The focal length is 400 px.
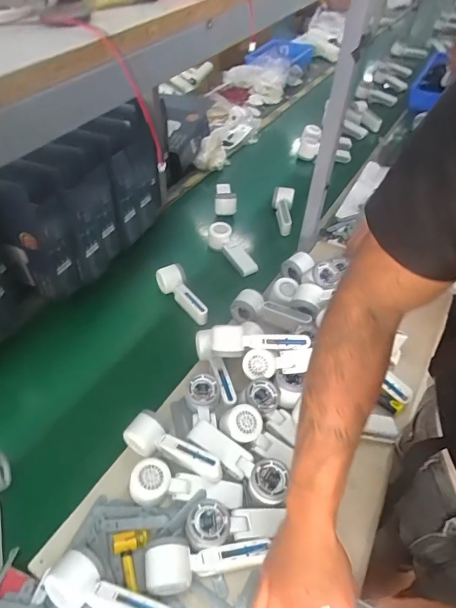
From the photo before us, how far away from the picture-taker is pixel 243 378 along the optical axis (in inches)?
28.98

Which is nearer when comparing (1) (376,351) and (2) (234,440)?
(1) (376,351)

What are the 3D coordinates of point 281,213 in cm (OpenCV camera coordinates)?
(13.9, -23.7, 111.1)

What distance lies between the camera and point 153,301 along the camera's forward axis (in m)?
0.873

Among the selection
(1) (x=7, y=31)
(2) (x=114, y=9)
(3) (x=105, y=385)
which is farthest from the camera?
(3) (x=105, y=385)

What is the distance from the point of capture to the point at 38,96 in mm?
254

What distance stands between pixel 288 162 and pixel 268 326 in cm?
84.6

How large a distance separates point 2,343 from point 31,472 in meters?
0.301

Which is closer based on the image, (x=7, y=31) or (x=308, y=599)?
(x=7, y=31)

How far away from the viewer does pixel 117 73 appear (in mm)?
308

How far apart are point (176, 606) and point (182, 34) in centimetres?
63.0

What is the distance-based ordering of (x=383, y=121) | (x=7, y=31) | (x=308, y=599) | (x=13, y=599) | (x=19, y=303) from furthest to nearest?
(x=383, y=121) → (x=19, y=303) → (x=13, y=599) → (x=308, y=599) → (x=7, y=31)

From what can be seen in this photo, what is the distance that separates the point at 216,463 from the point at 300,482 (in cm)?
16.7

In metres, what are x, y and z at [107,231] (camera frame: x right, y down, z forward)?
(-0.282, -0.165, 0.930)

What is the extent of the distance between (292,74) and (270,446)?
1.765 meters

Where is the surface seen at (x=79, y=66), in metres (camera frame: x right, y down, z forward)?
(-0.101, -0.159, 0.275)

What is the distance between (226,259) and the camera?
0.997m

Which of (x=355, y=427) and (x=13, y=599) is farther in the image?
(x=13, y=599)

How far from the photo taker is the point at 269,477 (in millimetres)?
578

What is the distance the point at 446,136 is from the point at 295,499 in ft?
1.187

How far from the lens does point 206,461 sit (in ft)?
1.877

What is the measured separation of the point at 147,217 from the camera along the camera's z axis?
107.2 cm

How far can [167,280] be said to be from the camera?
0.902m
